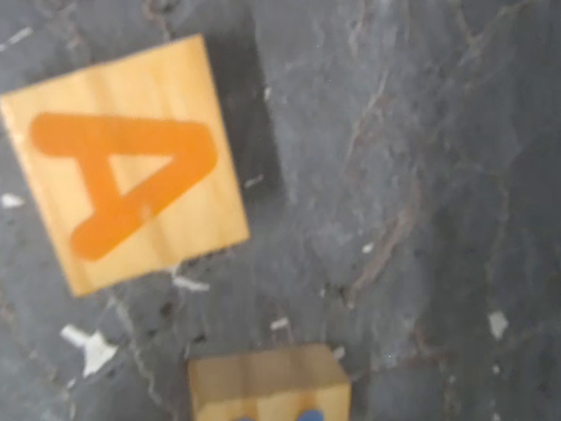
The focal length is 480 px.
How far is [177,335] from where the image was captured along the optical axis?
94mm

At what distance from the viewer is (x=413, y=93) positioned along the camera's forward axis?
0.300ft

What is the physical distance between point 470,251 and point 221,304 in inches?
2.11

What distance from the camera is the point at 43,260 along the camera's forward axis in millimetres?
82

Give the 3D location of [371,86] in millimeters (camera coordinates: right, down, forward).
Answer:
(16, -21, 89)

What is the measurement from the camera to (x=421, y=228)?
101mm

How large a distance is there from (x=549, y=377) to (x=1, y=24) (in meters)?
0.136

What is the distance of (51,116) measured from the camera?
6.3 cm

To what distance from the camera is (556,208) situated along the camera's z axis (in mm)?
108

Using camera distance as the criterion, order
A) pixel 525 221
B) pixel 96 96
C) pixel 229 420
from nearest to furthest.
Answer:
pixel 96 96
pixel 229 420
pixel 525 221

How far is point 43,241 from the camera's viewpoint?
8.1cm

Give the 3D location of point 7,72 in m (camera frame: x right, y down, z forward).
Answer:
(-0.043, -0.020, 0.072)

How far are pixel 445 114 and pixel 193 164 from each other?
0.167ft

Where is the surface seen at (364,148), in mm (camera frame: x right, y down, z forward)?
(15, -11, 92)

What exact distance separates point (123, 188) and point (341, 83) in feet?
0.139

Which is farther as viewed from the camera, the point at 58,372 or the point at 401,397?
the point at 401,397

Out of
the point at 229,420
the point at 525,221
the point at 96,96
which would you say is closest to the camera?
the point at 96,96

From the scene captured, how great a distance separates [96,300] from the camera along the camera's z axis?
0.285ft

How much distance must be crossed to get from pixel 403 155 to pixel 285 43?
30 mm

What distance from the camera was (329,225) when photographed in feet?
0.312

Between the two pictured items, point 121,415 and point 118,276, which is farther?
point 121,415

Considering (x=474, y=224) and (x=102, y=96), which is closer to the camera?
(x=102, y=96)
